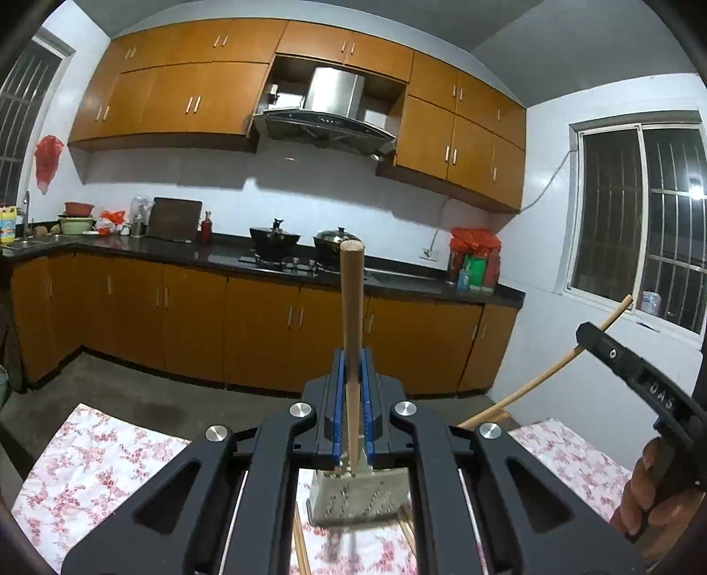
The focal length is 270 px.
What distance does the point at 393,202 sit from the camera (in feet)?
6.484

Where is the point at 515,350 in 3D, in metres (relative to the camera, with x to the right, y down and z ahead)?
(1.207, 0.472, 1.729)

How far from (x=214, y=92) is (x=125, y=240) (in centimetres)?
110.4

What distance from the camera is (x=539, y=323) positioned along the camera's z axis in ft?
5.091

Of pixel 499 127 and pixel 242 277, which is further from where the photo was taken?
pixel 499 127

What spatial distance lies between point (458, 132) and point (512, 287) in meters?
1.227

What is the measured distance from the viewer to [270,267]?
138.7 cm

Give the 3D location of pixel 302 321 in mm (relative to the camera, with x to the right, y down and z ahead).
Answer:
(-264, 180, 1425)

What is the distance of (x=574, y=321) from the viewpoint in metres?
1.271

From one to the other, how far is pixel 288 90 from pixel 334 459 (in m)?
2.200

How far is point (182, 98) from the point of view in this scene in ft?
3.754

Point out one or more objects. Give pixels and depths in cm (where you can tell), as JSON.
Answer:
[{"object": "perforated metal utensil holder", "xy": [358, 502], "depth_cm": 26.7}, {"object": "wooden chopstick", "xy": [351, 305]}, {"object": "floral tablecloth", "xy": [97, 464]}]

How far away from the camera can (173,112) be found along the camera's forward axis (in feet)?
3.793

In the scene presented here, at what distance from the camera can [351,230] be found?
6.402 feet

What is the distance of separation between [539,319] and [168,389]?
2.429 meters

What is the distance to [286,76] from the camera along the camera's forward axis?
1.497m
